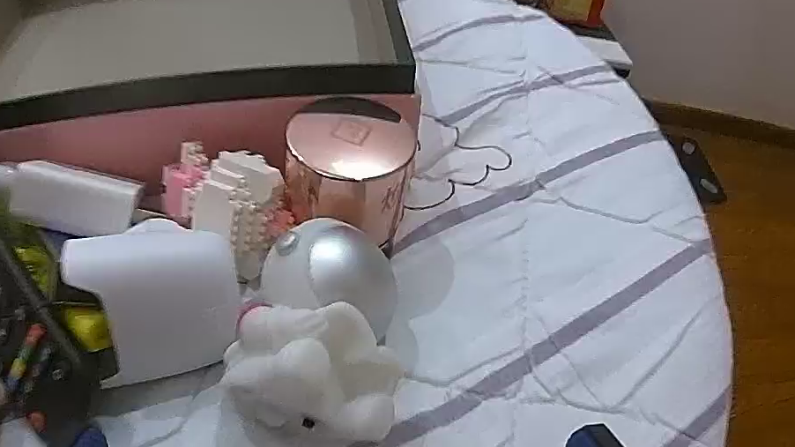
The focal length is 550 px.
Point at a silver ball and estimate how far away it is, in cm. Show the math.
Location: (321, 262)
Edge pixels: (271, 250), (397, 294)
Span in the image = sqrt((397 - 271)^2 + (294 - 250)^2) = 133 px
Real span ≈ 4.2 cm
Distance = focal length * real span / span in the image = 550 * 4.2 / 133 = 17.4 cm
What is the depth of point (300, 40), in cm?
30.5
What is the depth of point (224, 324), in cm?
17.4
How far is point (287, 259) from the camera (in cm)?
16.5
